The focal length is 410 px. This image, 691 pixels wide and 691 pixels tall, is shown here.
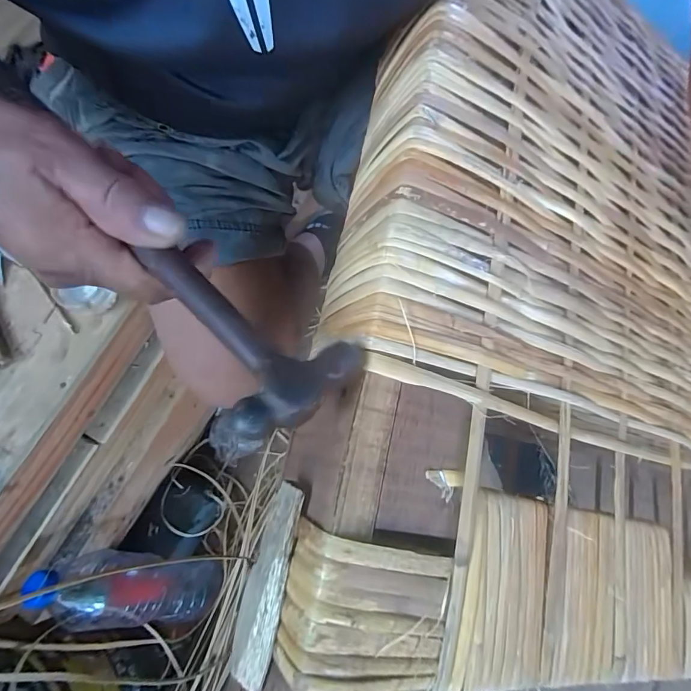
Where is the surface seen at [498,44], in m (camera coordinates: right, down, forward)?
(0.083, -0.164, 0.220)

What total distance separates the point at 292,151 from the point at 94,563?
52.1 centimetres

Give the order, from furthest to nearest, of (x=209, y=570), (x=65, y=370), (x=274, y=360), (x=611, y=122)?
1. (x=209, y=570)
2. (x=65, y=370)
3. (x=611, y=122)
4. (x=274, y=360)

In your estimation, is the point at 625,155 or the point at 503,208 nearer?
the point at 503,208

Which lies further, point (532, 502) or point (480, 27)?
point (480, 27)

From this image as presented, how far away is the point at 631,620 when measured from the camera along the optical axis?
0.688 ft

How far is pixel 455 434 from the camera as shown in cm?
17.8

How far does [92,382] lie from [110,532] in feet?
0.711

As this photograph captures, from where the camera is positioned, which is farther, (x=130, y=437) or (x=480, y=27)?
(x=130, y=437)

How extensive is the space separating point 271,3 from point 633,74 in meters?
0.257

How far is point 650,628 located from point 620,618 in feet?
0.086

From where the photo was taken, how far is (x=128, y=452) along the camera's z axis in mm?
501

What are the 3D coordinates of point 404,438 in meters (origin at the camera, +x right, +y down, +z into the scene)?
(0.024, 0.039, 0.169)

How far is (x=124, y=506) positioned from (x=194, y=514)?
0.115 m

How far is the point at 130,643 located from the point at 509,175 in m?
0.694

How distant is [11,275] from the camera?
43.7 cm

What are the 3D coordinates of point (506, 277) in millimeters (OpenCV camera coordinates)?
(79, -34, 200)

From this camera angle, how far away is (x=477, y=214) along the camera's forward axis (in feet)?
0.638

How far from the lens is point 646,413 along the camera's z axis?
0.240 m

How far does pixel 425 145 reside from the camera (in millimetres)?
191

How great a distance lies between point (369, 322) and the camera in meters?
0.171

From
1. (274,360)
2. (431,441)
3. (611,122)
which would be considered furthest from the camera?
(611,122)

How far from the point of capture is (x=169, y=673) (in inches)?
23.24
